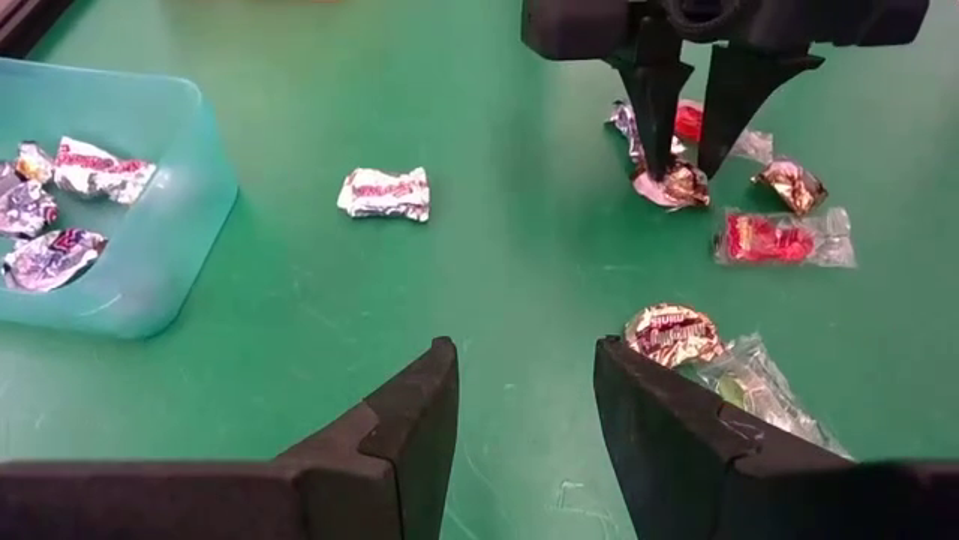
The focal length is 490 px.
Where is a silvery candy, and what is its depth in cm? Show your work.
Location: (385, 192)
Opposite edges: (339, 195), (429, 195)
Apparent span = 429 - 339 = 90 px
Physical span ≈ 5.3 cm
Distance from the camera = focal length · physical span / apparent span = 490 · 5.3 / 90 = 28.9 cm
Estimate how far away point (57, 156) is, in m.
0.285
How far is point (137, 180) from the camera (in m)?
0.273
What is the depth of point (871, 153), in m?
0.310
